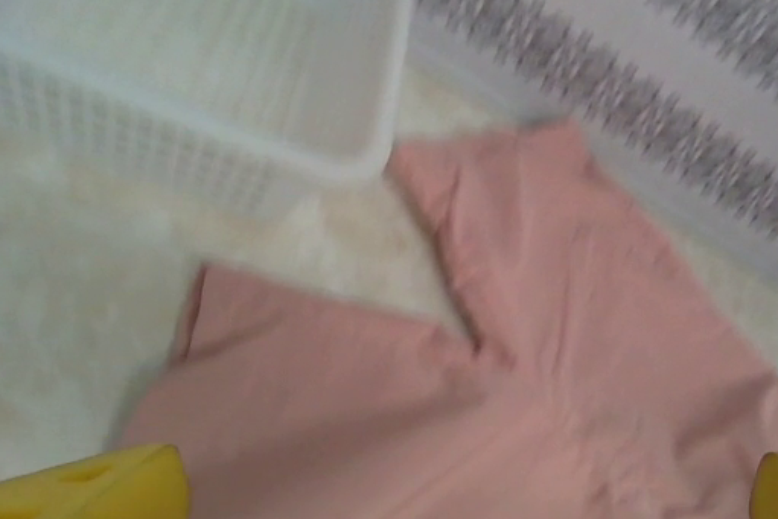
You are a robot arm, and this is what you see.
Horizontally, the pink cloth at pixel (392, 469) is offset from the gripper to the left.
Along the tool axis, the pink cloth sits beyond the tool tip by 18.7 cm.
